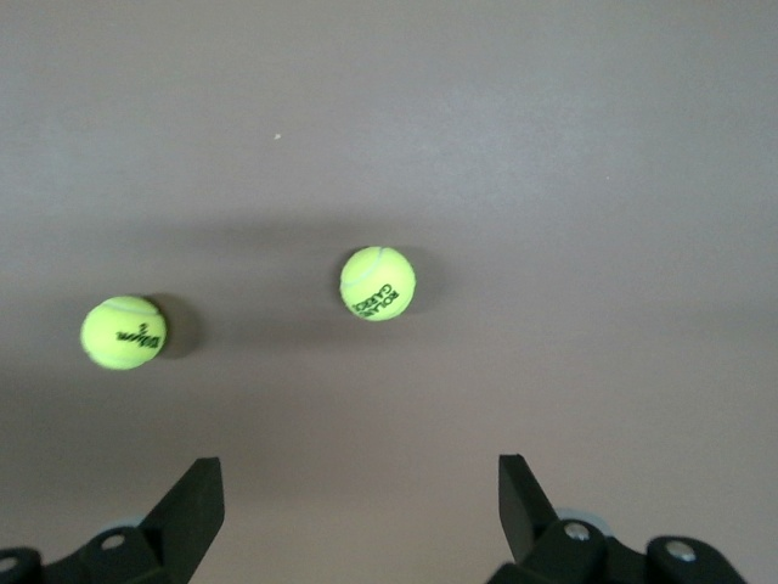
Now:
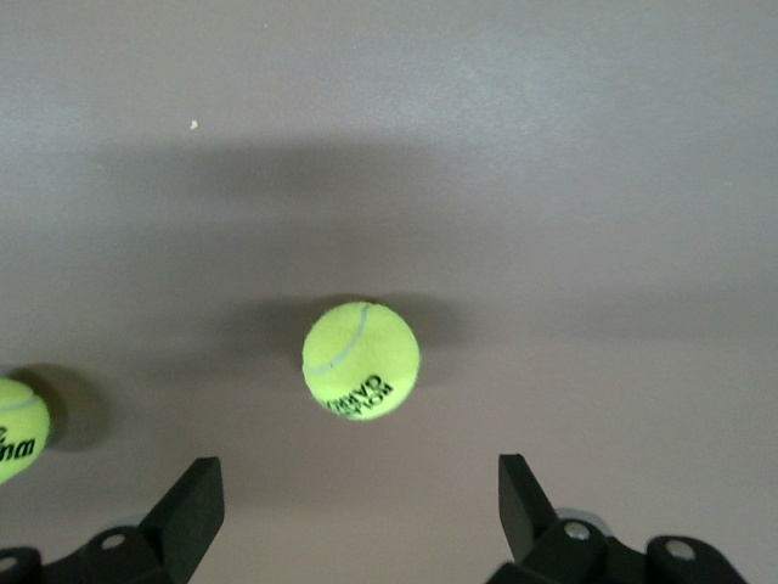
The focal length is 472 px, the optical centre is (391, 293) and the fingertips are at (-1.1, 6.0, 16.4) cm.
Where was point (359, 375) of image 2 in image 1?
[377, 283]
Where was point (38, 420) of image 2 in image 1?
[161, 326]
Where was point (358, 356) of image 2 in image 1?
[377, 274]
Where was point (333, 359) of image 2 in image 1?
[362, 275]
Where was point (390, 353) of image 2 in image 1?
[398, 272]
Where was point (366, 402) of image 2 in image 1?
[381, 302]
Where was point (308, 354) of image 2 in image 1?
[345, 275]
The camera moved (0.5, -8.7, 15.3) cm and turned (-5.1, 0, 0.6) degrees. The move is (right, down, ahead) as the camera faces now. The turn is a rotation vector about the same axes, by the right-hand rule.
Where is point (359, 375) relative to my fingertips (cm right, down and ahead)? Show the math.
In image 1: (377, 283)
Lens distortion: small
Without the rotation = (377, 283) rotated by (5.1, 0, -0.6) degrees = (377, 241)
Parallax in y = 241 − 375 = -134 px
Pixels from centre = 241 − 293 = -52 px
Depth = (focal length × move down − pixels from centre × move ahead) / parallax = (472 × (-8.7) − (-52) × 15.3) / (-134) = (-4106.4 − (-795.6)) / (-134) = -3310.8 / (-134) = 24.7 cm
Right of the camera = (x − centre x) × depth / focal length = (359 − 391) × 24.7 / 472 = -1.7 cm
Down from the camera = (y − centre y) × depth / focal length = (375 − 293) × 24.7 / 472 = 4.3 cm
From the fingertips = (right, down, depth) − fingertips = (-1.7, 4.3, 24.7) − (-1.1, 6.0, 16.4) = (-0.6, -1.7, 8.3) cm
Between the fingers? no
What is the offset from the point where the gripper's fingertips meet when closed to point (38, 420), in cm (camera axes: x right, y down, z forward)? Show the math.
In image 1: (161, 326)
Lens distortion: small
Without the rotation = (161, 326) rotated by (5.1, 0, -0.6) degrees = (162, 286)
Parallax in y = 286 − 420 = -134 px
Pixels from centre = 286 − 293 = -7 px
Depth = (focal length × move down − pixels from centre × move ahead) / parallax = (472 × (-8.7) − (-7) × 15.3) / (-134) = (-4106.4 − (-107.1)) / (-134) = -3999.3 / (-134) = 29.8 cm
Right of the camera ≈ -22.6 cm
Down from the camera ≈ 8.1 cm
From the fingertips = (right, down, depth) − fingertips = (-22.6, 8.1, 29.8) − (-1.1, 6.0, 16.4) = (-21.5, 2.1, 13.4) cm
Between the fingers? no
